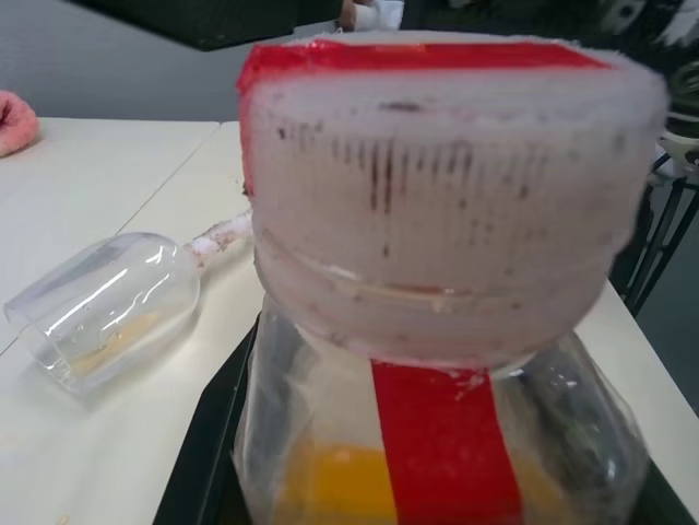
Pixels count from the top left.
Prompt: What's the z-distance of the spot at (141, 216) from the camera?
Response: 16.0 inches

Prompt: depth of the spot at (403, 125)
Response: 3.1 inches

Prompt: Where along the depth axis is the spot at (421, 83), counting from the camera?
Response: 3.3 inches

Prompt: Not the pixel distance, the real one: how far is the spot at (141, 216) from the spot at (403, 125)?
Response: 15.4 inches

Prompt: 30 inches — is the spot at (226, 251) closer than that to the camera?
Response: yep

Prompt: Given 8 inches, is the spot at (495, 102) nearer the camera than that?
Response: yep

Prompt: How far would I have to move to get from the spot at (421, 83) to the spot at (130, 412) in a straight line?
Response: 9.2 inches

